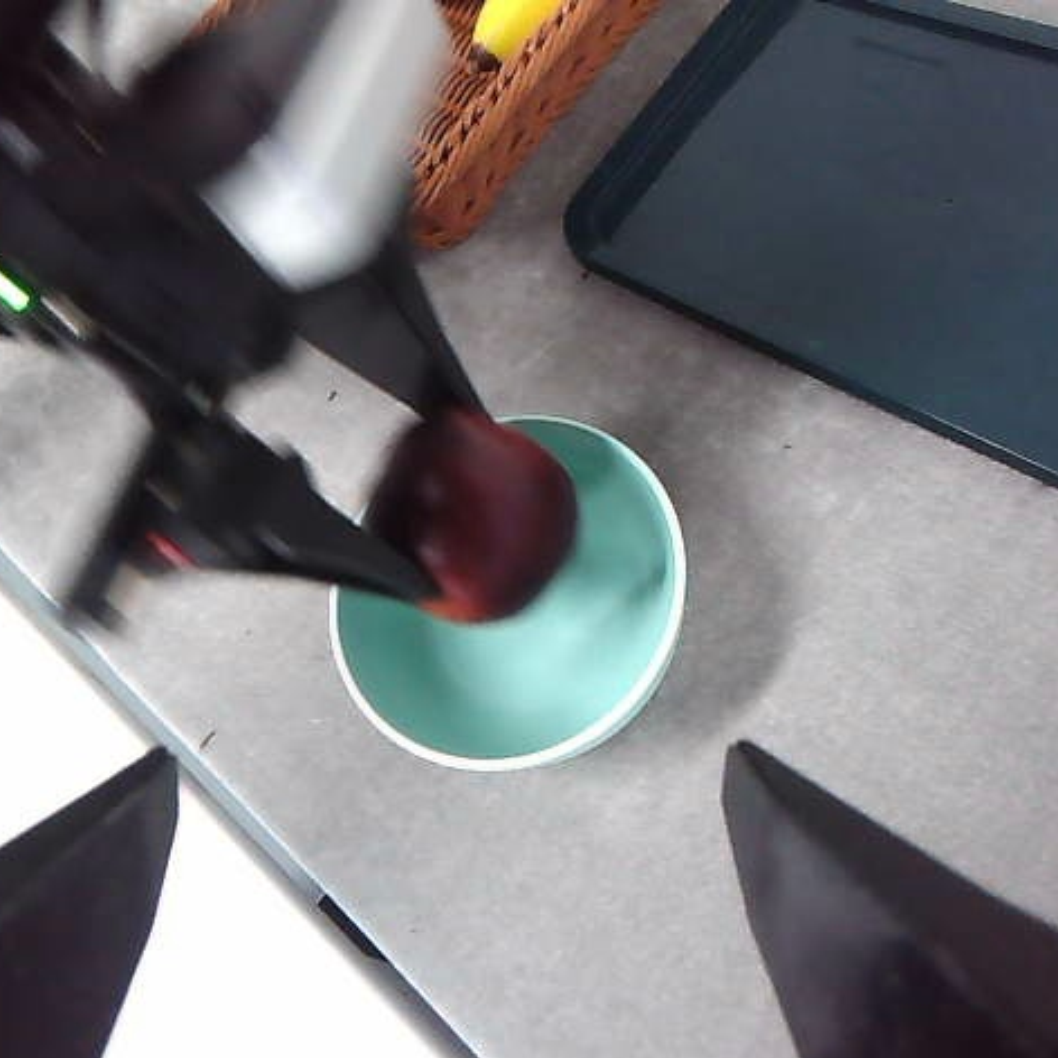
Query: Would the plum make it through a 25 mm-wide passage? True or false?
Result: False
Query: Where along the depth axis is the plum, counting from the camera, in millimetres? Just the number.
Result: 260
